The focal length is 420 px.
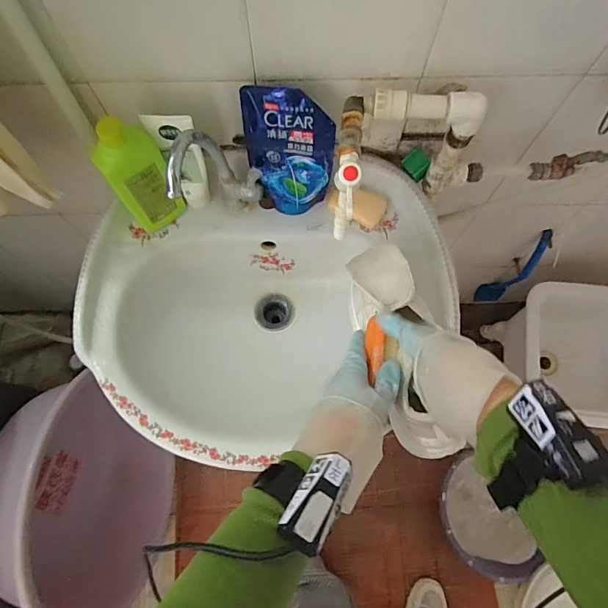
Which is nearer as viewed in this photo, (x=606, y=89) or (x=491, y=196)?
(x=606, y=89)

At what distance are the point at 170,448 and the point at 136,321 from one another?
0.187 metres

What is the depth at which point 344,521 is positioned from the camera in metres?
1.121

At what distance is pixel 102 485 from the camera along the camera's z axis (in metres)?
1.075

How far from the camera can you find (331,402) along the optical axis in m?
0.398

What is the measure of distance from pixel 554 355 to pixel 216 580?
3.725ft

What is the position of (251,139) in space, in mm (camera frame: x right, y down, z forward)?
(-67, -212, 536)

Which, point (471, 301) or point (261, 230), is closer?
point (261, 230)

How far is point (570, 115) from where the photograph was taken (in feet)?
1.868

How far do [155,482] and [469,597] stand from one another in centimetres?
91.0

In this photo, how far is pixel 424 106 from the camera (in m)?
0.480

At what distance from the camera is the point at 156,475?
47.92 inches

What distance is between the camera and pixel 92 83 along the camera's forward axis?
19.66 inches

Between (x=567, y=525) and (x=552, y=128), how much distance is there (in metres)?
0.543

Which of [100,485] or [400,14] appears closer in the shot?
[400,14]

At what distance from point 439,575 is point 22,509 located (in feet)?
3.319

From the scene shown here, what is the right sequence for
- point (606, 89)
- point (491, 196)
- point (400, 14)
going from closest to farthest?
point (400, 14) → point (606, 89) → point (491, 196)

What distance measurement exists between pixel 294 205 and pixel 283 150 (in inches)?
3.44

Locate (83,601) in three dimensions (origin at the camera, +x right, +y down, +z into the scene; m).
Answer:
(-0.521, 0.704, 0.986)

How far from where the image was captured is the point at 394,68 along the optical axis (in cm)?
49.0

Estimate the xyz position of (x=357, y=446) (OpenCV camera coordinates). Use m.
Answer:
(0.050, 0.133, 0.388)

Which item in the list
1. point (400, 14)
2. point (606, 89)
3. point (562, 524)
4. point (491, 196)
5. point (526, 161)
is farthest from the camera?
point (491, 196)

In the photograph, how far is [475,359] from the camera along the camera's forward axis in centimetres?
37.2
